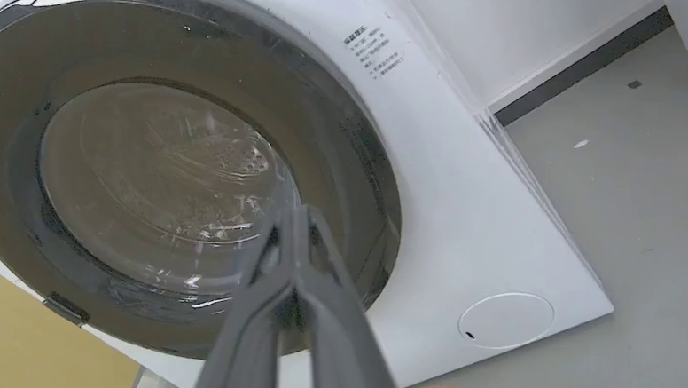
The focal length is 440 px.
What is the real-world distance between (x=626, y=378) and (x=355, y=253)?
35.8 centimetres

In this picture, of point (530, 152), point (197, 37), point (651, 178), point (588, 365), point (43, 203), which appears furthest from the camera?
point (530, 152)

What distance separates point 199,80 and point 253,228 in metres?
0.227

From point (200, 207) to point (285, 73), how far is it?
0.260 metres

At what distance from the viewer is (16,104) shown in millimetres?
383

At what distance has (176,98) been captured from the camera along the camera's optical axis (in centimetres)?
43.1

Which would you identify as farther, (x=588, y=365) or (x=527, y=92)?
(x=527, y=92)

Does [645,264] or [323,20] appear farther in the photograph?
[645,264]

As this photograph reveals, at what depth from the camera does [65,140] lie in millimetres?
444

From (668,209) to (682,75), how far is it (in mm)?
279

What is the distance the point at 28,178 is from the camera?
44.9 cm

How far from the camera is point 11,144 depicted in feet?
1.345

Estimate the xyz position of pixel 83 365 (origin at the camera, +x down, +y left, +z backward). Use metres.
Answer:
(0.467, 0.704, -1.094)

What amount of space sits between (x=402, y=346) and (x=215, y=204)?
0.325 m

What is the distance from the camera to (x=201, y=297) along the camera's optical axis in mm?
568

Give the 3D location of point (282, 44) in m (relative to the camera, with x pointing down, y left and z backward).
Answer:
(-0.114, 0.047, -0.329)

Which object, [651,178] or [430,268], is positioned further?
[651,178]

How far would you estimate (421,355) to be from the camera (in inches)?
24.83

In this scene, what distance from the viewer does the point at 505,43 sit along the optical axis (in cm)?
86.5

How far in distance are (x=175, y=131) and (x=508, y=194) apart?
0.355 meters

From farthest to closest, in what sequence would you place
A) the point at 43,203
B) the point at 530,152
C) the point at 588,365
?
the point at 530,152
the point at 588,365
the point at 43,203

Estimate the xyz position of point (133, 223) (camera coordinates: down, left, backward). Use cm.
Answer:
(3.8, 27.5, -54.0)

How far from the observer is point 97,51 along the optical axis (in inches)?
13.88
